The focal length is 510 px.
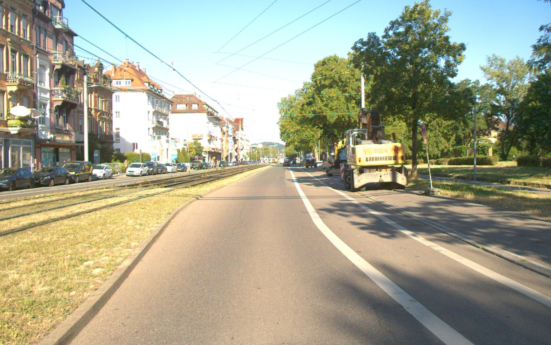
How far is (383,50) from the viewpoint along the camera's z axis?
1269 inches

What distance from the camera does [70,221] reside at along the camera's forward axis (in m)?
12.4

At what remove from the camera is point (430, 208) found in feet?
54.9

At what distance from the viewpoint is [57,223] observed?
469 inches

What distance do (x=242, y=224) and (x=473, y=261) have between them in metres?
6.36

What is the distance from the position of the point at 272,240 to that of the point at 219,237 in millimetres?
1187

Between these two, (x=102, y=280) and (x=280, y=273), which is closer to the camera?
(x=102, y=280)

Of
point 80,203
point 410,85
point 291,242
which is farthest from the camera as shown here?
point 410,85

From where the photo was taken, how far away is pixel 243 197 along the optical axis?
23.1 metres

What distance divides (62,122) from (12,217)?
4246cm

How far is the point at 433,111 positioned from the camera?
29612 mm

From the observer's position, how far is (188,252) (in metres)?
8.82

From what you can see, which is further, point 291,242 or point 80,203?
point 80,203

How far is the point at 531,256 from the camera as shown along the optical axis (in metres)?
8.44

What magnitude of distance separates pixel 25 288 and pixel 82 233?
176 inches

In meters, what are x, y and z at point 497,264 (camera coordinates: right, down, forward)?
(3.56, 1.40, 8.10)

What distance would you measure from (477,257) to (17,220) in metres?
10.4

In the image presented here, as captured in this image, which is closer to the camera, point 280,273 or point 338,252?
point 280,273

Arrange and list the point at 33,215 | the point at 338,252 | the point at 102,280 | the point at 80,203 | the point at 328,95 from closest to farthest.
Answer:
1. the point at 102,280
2. the point at 338,252
3. the point at 33,215
4. the point at 80,203
5. the point at 328,95

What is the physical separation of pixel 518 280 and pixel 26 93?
46.1 meters

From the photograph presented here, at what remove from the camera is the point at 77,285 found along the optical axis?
5876 mm

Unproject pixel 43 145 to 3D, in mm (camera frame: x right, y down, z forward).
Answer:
(-22159, -2480, 48690)

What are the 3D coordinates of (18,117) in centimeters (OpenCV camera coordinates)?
(-2154, -437, 4266)
